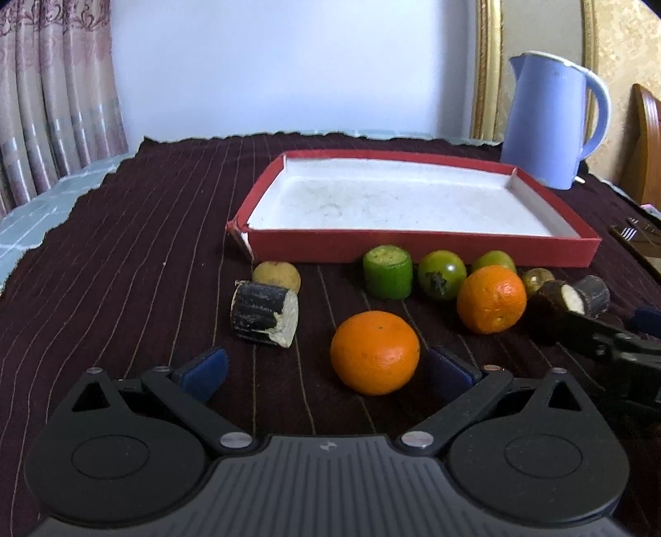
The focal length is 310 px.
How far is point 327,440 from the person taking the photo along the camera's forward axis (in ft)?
0.197

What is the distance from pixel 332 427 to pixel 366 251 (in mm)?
126

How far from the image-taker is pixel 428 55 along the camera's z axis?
698 mm

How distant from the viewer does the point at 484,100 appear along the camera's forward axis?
0.653 metres

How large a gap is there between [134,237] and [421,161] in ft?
1.128

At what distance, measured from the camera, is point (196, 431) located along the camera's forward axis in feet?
0.203

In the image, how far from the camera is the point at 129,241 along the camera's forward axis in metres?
0.268

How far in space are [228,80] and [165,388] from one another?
101.6 cm

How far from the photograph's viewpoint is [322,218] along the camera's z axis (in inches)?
11.40

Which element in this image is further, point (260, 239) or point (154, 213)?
point (154, 213)

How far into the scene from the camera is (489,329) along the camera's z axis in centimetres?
16.3

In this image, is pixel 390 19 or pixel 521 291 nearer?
pixel 521 291

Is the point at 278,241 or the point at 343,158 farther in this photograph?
the point at 343,158

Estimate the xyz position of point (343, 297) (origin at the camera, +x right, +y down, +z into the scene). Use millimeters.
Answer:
(10, 15, 204)

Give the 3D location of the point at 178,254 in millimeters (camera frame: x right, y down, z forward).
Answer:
(-130, -18, 246)

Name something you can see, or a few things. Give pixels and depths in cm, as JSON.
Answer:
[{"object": "green cut cylinder", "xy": [387, 277], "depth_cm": 19.4}, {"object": "red tray", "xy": [413, 247], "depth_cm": 21.1}, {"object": "lilac kettle", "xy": [553, 124], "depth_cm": 36.4}, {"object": "small brown fruit", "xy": [277, 275], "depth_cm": 18.9}]

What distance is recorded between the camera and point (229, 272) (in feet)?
0.741

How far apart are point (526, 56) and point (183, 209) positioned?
0.581 meters
